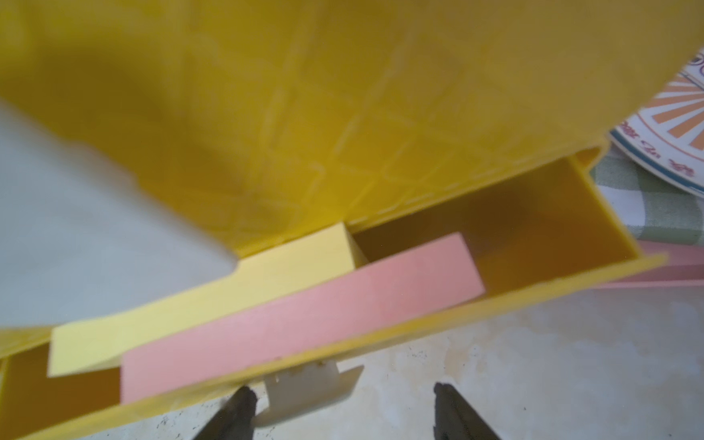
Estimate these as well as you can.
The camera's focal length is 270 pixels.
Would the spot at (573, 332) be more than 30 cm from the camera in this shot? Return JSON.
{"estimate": false}

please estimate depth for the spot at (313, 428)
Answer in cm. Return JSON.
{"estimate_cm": 17.7}

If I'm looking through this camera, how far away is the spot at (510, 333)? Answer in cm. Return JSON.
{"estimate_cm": 17.5}

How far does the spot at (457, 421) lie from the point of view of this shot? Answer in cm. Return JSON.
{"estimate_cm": 7.3}

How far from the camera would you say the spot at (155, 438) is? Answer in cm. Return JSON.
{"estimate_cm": 19.8}

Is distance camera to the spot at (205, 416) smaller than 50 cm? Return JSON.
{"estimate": true}

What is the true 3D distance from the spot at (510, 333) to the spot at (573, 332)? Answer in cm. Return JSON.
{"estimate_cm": 3.6}

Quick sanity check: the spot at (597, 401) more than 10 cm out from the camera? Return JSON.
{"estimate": true}

